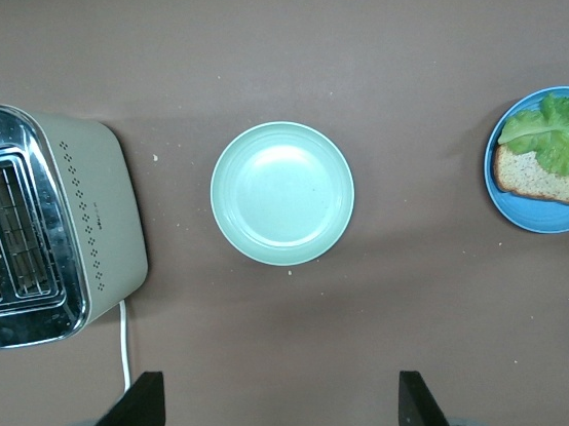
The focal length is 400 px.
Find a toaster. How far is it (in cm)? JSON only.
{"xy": [57, 201], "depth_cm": 39.5}
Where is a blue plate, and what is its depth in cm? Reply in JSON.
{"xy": [543, 217], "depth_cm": 56.3}
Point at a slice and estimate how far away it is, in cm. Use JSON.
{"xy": [521, 176], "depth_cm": 54.6}
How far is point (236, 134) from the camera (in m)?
0.557
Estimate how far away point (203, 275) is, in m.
0.592
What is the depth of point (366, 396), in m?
0.624
